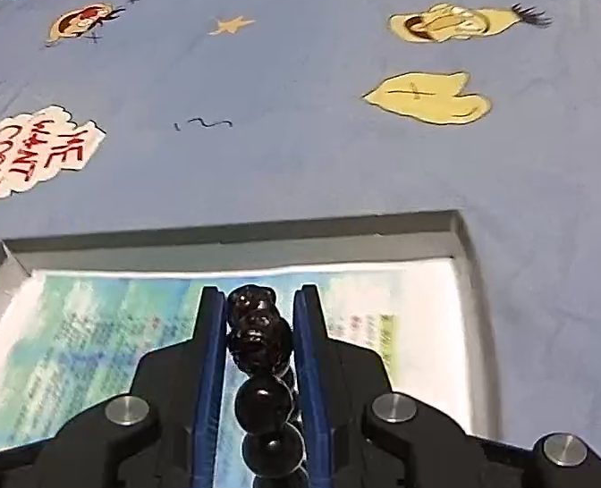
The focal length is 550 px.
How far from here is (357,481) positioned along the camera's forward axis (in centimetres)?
7.3

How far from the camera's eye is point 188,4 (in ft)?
2.075

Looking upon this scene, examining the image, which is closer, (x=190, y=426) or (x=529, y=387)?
(x=190, y=426)

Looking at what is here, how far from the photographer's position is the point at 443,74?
42.9cm

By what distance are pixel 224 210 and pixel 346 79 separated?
0.562ft

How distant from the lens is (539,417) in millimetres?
224

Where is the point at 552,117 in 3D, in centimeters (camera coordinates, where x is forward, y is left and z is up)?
(36.7, -18.6, 8.7)

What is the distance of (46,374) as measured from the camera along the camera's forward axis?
0.288 m

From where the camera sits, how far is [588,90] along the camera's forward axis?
38.2cm

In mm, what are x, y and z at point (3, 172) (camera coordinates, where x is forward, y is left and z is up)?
(440, 266, 58)

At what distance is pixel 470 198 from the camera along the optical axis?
1.074 feet

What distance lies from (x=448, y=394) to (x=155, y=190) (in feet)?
0.829

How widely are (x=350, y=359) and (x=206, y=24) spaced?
0.564m

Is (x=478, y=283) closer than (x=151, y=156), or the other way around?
(x=478, y=283)

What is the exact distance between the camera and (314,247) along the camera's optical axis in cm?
30.1

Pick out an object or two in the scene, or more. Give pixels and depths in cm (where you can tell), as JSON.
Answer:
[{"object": "shallow grey tray", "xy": [471, 291], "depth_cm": 25.5}, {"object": "blue bedspread", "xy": [351, 140], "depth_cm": 39.0}, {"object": "dark bead bracelet", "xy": [266, 391]}]

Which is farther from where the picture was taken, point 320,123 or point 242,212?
point 320,123

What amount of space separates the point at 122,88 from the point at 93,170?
0.131m
